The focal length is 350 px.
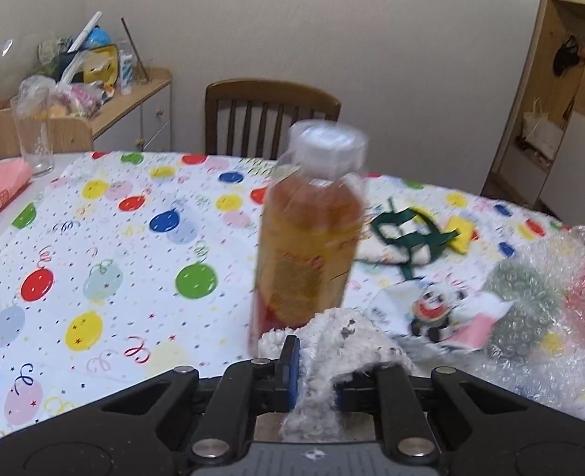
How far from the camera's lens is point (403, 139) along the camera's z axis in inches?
49.53

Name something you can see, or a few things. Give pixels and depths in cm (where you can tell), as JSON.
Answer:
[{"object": "fluffy grey-white cloth", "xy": [345, 337], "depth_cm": 11.9}, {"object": "panda snack packet", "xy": [439, 318]}, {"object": "tea bottle", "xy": [307, 248], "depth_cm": 20.4}]

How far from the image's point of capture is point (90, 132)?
579 millimetres

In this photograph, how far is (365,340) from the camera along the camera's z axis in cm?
11.5

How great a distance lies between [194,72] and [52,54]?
503mm

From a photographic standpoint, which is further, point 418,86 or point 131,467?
point 418,86

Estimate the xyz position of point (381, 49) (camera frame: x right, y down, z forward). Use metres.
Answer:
(0.294, -0.655, 1.059)

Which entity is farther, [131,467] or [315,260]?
[315,260]

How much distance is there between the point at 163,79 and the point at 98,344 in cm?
101.6

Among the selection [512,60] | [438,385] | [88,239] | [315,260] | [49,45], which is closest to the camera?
[438,385]

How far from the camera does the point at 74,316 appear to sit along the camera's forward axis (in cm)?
28.7

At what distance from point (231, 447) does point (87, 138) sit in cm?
69.1

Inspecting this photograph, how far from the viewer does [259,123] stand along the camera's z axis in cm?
119.0

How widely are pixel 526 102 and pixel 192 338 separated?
3.312m

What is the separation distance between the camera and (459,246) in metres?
0.446

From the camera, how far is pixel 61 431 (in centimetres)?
5.3

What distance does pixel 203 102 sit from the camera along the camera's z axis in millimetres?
1144

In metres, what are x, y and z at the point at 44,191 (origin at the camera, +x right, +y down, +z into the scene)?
(-0.397, -0.081, 0.457)
